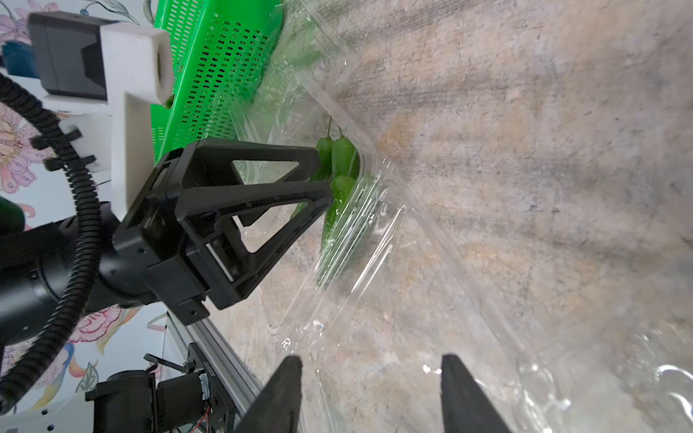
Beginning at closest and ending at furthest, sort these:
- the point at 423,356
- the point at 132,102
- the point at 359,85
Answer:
1. the point at 132,102
2. the point at 423,356
3. the point at 359,85

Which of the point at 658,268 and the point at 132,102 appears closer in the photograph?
the point at 658,268

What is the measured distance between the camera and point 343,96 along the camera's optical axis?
0.963 feet

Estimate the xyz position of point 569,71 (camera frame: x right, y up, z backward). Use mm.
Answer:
(115, 70, -150)

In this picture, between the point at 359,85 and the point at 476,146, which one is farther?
the point at 359,85

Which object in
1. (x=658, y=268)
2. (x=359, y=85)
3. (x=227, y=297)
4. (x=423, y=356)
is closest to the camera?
(x=658, y=268)

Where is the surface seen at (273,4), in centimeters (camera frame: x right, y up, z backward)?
(-8.8, 24.1, -37.7)

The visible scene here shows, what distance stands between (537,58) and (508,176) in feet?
0.20

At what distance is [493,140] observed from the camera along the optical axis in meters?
0.18

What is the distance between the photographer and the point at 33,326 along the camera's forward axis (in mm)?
183

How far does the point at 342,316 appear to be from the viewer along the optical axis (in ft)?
0.92

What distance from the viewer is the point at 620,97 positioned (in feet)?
0.44

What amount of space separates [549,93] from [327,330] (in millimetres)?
247

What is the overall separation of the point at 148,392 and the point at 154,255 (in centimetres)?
40.3

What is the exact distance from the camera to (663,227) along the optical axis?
0.402 feet

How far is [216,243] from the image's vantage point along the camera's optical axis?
0.17 m

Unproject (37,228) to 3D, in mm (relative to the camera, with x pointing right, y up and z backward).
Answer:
(-164, -6, -180)

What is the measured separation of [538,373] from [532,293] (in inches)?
1.48

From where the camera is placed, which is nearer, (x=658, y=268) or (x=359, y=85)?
(x=658, y=268)

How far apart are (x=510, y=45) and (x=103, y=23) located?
0.671ft

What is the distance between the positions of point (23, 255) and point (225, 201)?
0.10 metres

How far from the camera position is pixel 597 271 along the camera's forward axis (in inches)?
5.49

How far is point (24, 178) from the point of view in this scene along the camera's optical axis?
1.929 feet
